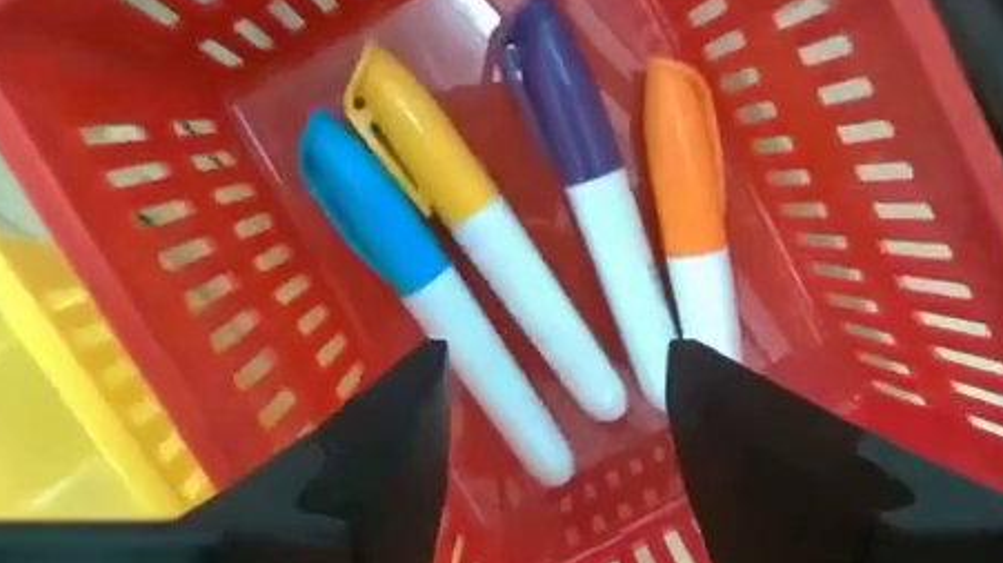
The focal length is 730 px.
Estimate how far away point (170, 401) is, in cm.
9.8
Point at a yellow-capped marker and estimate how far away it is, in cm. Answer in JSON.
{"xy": [477, 225], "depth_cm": 13.8}
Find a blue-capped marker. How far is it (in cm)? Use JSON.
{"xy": [421, 290], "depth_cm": 13.7}
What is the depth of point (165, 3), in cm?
10.7
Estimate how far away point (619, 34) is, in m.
0.144
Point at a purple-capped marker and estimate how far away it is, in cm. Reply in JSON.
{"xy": [579, 201], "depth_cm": 13.9}
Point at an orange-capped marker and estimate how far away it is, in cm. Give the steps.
Position in the image: (686, 190)
Edges: (655, 213), (726, 206)
Size in the image = √((726 - 655)² + (213 - 206)²) = 71 px
Actual size ≈ 1.4 cm
Depth = focal length · actual size / size in the image = 730 · 1.4 / 71 = 14.4 cm
